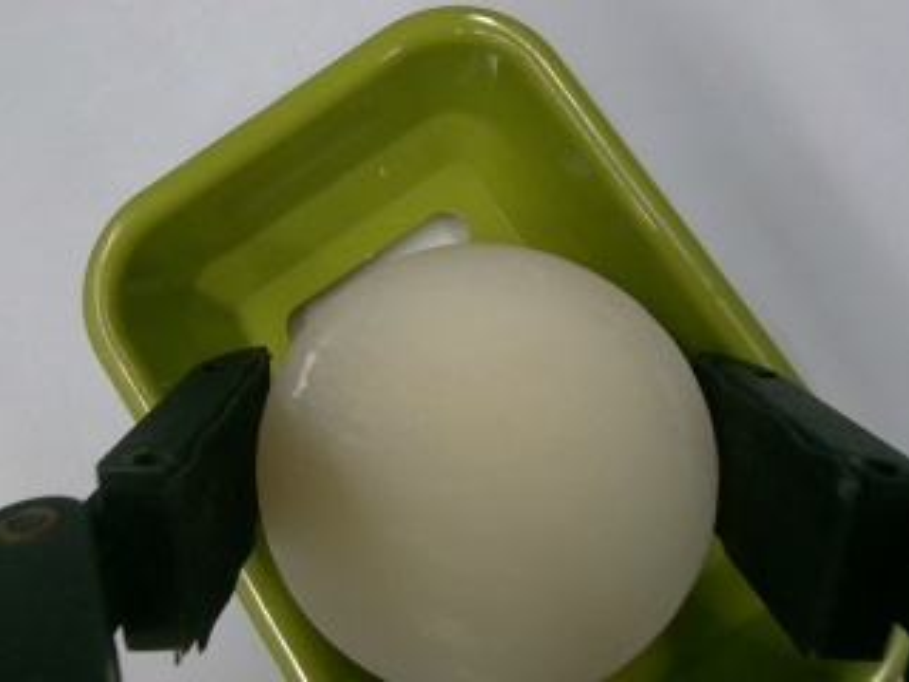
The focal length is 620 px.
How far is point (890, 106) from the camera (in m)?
0.131
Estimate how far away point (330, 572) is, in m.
0.077
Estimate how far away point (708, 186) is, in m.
0.132
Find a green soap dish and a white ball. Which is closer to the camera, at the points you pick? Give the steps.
Green soap dish: pixel (444, 126), depth ≈ 12.5 cm
White ball: pixel (490, 475), depth ≈ 7.4 cm
Depths: 7.4 < 12.5
Closer: white ball
